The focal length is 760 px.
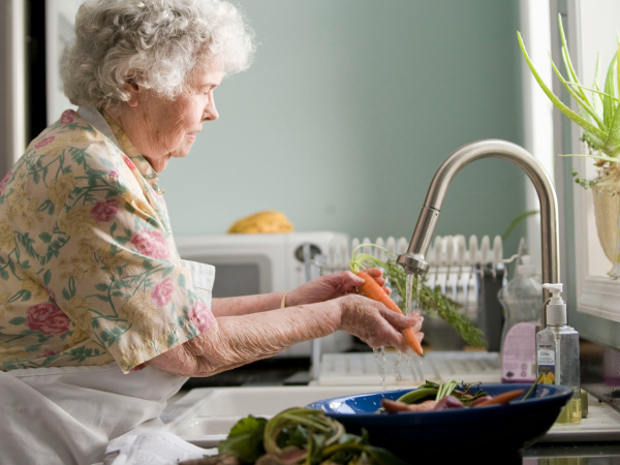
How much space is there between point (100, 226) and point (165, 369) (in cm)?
21

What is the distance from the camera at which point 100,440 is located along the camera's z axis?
101 cm

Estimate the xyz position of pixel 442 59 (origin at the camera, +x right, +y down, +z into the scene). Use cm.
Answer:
(47, -61, 265)

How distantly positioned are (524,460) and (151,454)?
417 millimetres

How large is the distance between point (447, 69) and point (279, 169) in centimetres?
69

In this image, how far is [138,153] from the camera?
113 centimetres

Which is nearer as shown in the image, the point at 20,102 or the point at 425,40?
the point at 20,102

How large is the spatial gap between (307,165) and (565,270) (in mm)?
1258

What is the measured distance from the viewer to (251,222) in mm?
2291

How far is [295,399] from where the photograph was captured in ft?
5.09

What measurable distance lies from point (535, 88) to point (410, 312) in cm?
135

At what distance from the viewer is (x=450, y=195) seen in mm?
2587

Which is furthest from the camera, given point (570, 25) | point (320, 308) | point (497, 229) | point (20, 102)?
point (497, 229)

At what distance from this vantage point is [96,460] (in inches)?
39.6

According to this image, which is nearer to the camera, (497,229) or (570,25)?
(570,25)

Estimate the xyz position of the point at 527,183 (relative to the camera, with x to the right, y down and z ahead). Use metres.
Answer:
(0.68, -0.15, 2.34)

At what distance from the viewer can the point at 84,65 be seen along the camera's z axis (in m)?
1.09

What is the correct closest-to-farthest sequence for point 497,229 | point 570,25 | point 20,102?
point 570,25 → point 20,102 → point 497,229

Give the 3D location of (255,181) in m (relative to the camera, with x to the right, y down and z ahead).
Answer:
(-0.20, -0.19, 2.74)

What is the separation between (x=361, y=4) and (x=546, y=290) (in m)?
1.87

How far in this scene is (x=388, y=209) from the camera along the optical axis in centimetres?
266

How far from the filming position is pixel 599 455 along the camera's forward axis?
2.98ft

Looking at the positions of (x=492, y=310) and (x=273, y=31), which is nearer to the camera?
(x=492, y=310)
